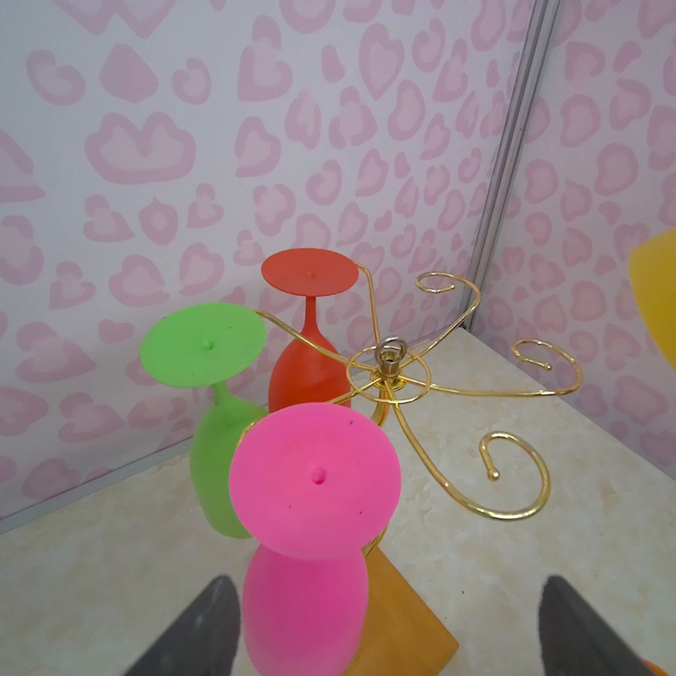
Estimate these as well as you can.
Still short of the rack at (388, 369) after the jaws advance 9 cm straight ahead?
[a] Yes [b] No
a
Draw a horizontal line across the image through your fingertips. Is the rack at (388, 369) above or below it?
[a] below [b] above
b
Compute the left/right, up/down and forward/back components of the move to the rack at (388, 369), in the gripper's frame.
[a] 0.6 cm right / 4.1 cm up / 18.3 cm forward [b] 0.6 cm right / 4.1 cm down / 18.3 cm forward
b
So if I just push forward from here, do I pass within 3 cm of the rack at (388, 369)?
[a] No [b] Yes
a
